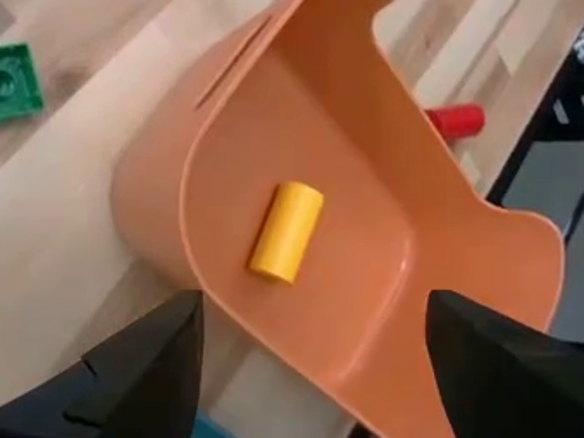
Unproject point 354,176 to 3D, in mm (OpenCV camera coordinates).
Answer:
(45, -31, 416)

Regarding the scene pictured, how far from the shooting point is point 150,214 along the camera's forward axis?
23.5cm

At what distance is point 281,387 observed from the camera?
15.67 inches

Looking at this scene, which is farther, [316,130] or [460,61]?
[460,61]

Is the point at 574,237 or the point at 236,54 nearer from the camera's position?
the point at 236,54

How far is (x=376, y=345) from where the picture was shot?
43.6 centimetres

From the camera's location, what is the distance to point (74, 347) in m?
0.299

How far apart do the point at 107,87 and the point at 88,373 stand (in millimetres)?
259

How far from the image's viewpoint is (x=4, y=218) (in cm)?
27.0

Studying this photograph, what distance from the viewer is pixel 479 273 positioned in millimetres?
418

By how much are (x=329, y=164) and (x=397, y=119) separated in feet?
0.202

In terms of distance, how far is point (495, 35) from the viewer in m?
0.529

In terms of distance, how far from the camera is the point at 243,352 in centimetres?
37.4

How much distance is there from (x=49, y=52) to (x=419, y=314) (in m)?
0.314

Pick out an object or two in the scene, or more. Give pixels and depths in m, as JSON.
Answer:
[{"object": "yellow cylinder", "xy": [286, 228], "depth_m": 0.350}, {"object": "large orange bin", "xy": [340, 214], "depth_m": 0.413}]

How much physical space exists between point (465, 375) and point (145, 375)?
50mm

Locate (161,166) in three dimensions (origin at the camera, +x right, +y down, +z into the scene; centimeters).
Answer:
(-5.5, -2.2, 23.1)

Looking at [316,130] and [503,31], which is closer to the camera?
[316,130]
